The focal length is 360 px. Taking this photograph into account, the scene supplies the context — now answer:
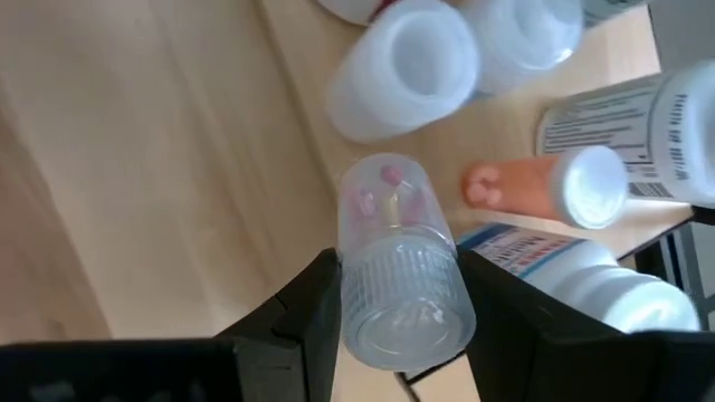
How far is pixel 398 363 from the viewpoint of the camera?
89 millimetres

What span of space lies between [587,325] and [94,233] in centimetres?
18.7

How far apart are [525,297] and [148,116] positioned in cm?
17.0

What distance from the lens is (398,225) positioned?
0.096 m

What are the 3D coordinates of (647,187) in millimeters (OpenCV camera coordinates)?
(101, -5, 128)

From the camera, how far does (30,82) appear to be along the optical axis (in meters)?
0.150

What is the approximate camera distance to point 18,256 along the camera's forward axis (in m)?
0.153

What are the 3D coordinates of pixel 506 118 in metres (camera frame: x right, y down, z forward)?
(0.065, -0.038, 0.166)

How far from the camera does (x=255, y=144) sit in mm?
177

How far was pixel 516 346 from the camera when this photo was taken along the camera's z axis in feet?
0.214

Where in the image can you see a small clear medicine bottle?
[398, 262]

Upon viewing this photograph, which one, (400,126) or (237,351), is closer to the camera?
(237,351)

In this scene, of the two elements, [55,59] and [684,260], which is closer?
[55,59]

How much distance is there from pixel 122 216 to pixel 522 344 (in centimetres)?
17.1

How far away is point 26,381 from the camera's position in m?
0.035

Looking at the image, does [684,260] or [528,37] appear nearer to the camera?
[528,37]

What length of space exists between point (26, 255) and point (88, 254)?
0.023 meters

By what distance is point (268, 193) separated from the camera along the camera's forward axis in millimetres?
181
